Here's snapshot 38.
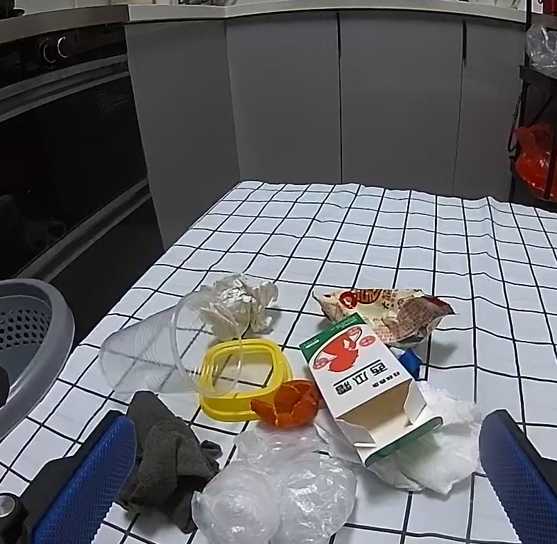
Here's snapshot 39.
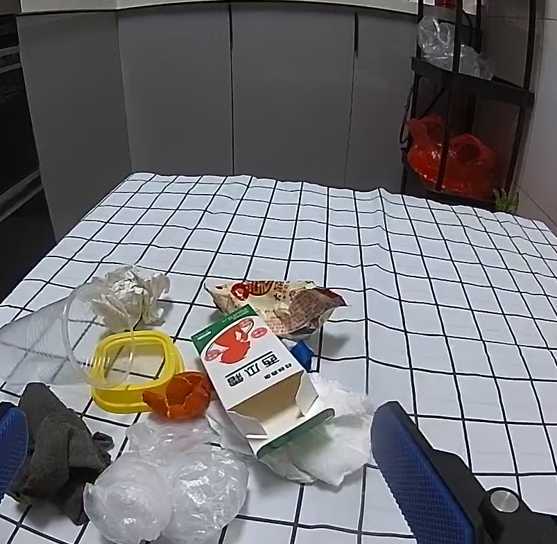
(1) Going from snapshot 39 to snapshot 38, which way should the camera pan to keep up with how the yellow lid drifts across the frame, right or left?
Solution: Right.
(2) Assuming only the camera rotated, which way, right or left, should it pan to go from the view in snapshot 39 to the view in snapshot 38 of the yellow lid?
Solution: Left.
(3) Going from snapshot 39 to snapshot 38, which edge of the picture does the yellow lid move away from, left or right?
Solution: Left.
